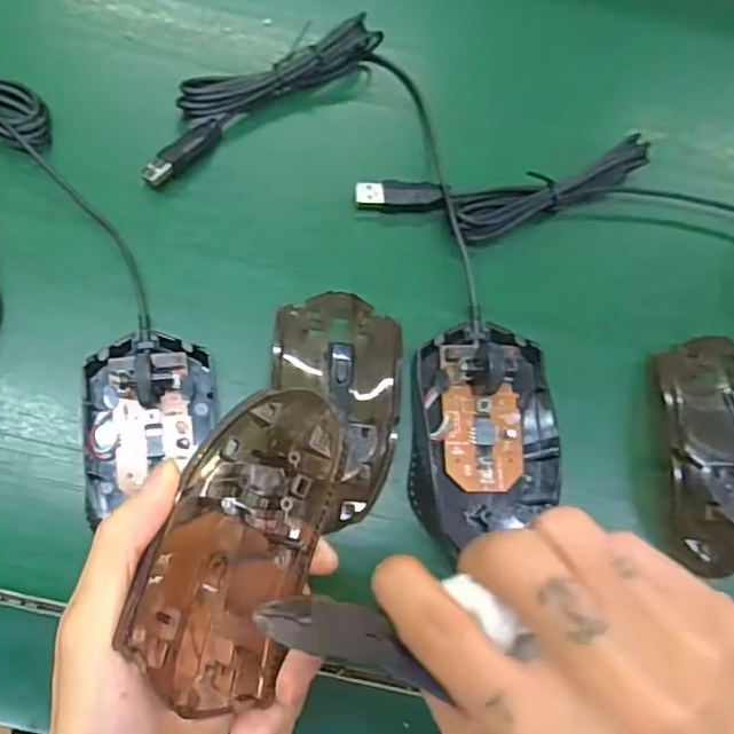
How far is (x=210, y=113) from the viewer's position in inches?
13.20

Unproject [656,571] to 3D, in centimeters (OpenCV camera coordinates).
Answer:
(8.0, 6.0, 20.5)

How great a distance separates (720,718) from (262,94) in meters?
0.314

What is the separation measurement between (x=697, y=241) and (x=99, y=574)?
1.086ft

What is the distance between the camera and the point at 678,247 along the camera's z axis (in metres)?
0.374

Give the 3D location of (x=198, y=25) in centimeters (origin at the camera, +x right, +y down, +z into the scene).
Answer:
(-9.3, -17.7, 35.2)

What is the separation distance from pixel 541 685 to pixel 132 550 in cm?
12.5

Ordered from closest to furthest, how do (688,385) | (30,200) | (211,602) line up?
(211,602)
(30,200)
(688,385)

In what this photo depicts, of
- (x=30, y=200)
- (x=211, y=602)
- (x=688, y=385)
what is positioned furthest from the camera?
(x=688, y=385)

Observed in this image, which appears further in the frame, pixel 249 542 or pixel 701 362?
pixel 701 362

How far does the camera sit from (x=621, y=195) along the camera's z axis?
0.378 meters

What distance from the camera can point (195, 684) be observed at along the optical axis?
0.669 ft

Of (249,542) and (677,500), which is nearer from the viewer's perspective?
(249,542)

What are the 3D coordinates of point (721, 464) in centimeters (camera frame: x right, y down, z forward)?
(15.0, 4.5, 32.3)

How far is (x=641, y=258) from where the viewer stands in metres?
0.368

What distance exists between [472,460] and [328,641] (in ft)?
0.446

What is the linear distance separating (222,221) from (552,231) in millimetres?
168

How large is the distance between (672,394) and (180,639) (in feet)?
0.827

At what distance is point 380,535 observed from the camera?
31.0cm

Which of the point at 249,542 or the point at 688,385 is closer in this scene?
the point at 249,542

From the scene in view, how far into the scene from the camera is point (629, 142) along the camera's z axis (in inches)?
14.74

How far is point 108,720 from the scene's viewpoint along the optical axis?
0.587 feet

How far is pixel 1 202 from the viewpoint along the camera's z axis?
30.4cm
